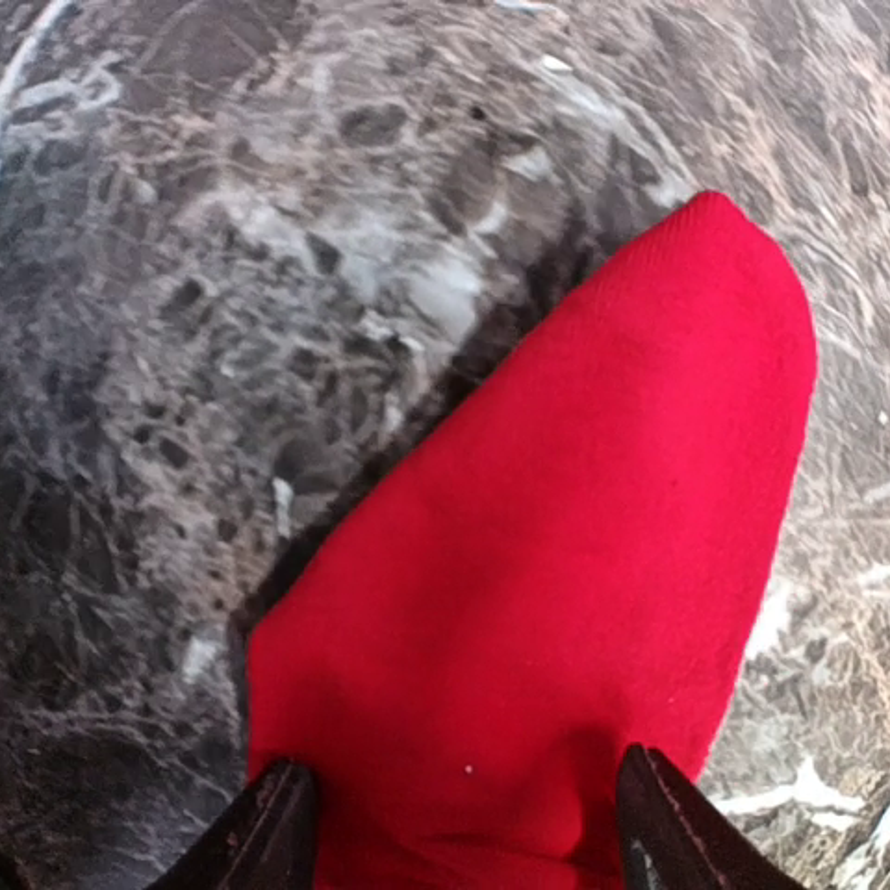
> Could you tell me the side and height adjustment to line the gripper up with the bundled bright red fabric sock located at (x=534, y=603), in millimetres? Roughly is fine.
Right 10 mm; up 28 mm.
> Along the gripper's forward direction, how far do the fingertips have left to the bundled bright red fabric sock located at (x=534, y=603), in millimetres? Roughly is fine.
Roughly 10 mm.
